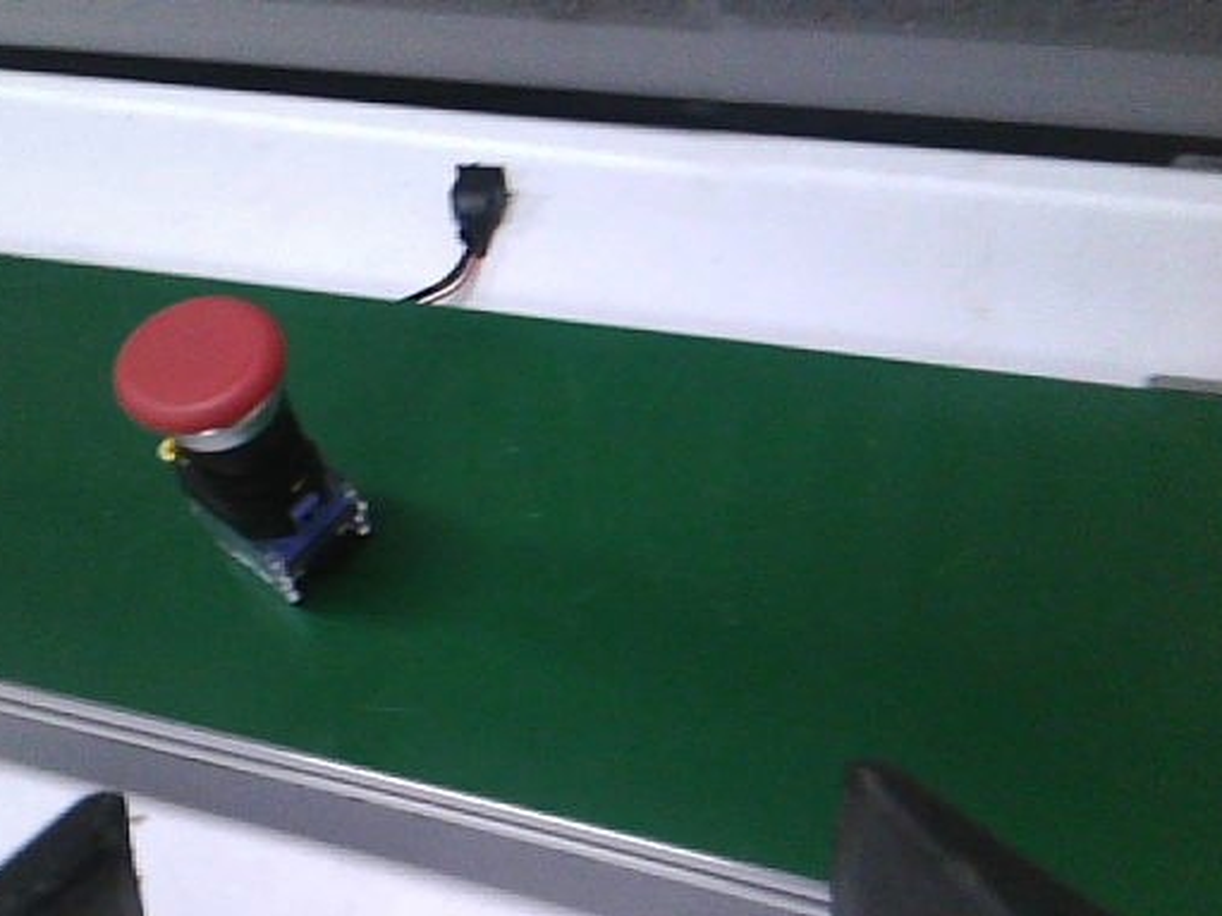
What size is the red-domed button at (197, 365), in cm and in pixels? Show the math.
Real span: about 3.4 cm
Edges: (115, 365), (283, 365)
Apparent span = 283 - 115 = 168 px
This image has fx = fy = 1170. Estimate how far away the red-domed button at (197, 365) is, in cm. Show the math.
Distance = focal length * real span / apparent span = 1170 * 3.4 / 168 = 23.7 cm
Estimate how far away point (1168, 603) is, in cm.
27.1
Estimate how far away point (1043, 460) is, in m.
0.296
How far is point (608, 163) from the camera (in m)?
0.483
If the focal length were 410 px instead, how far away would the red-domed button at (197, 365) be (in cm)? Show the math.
Distance = focal length * real span / apparent span = 410 * 3.4 / 168 = 8.3 cm
